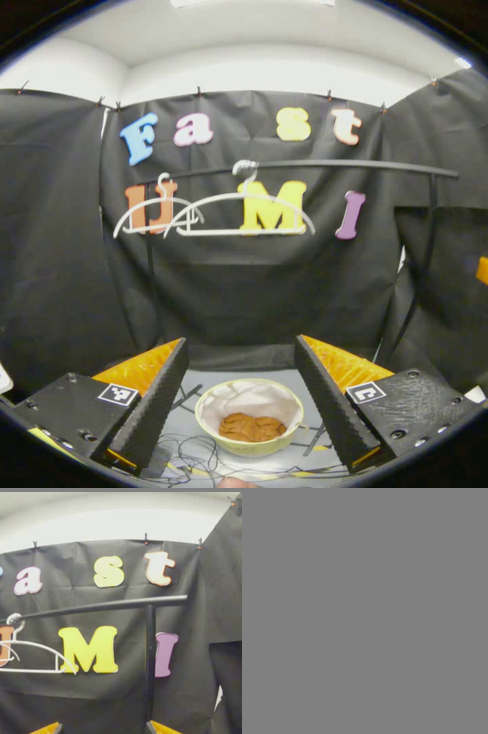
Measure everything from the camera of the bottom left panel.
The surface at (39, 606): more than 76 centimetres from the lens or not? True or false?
True.
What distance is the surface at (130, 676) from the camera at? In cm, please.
Around 106.7 centimetres.
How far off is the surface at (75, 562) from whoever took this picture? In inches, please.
Around 49.2 inches.
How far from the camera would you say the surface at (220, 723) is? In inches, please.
Around 31.7 inches.
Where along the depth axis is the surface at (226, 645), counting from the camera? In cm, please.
Around 93.6 centimetres.
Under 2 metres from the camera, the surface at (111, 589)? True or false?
True.
